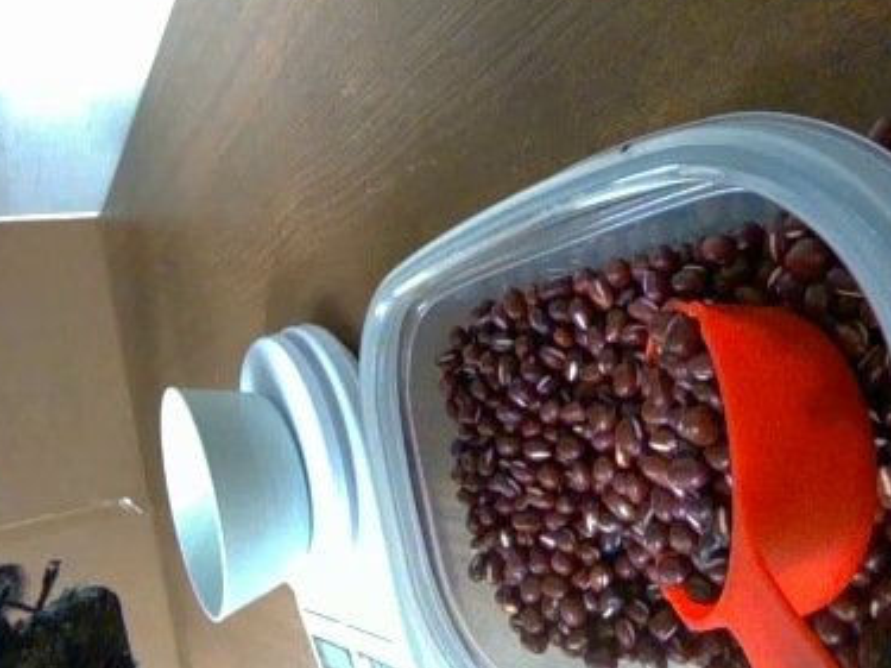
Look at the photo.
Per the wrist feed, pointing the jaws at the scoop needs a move up.
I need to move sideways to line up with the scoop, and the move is 45 mm to the right.
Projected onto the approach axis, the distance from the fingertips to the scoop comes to 36 mm.
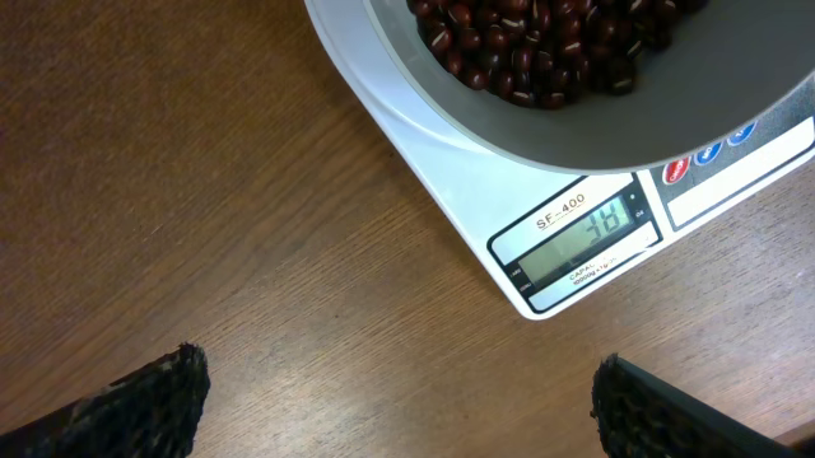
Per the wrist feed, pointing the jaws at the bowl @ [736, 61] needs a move up.
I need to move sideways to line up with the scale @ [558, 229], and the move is 66 mm to the right.
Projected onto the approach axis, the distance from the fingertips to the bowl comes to 45 mm.
